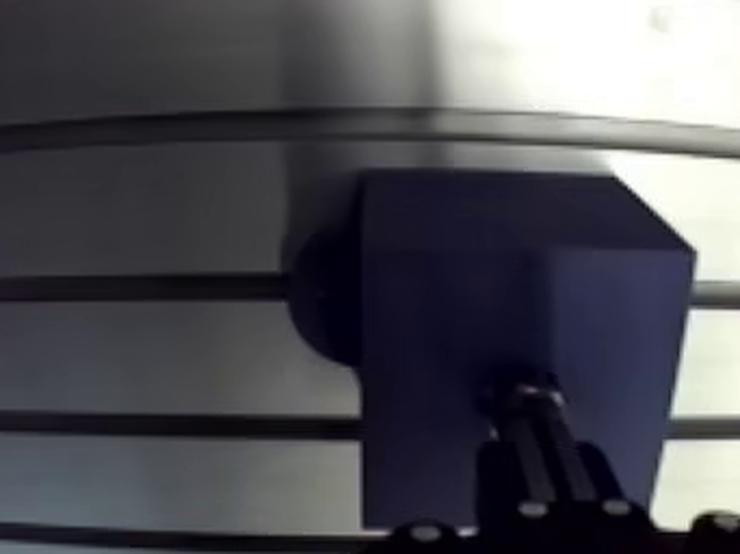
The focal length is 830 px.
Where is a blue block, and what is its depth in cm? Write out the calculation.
Position in the image: (522, 265)
Opposite edges: (362, 349), (680, 345)
Apparent size = sqrt((680 - 362)**2 + (349 - 345)**2) = 318 px
Real size ~ 7.3 cm
Depth = focal length * real size / apparent size = 830 * 7.3 / 318 = 19.1 cm
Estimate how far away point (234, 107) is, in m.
0.225
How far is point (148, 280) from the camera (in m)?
0.256
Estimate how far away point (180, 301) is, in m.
0.254
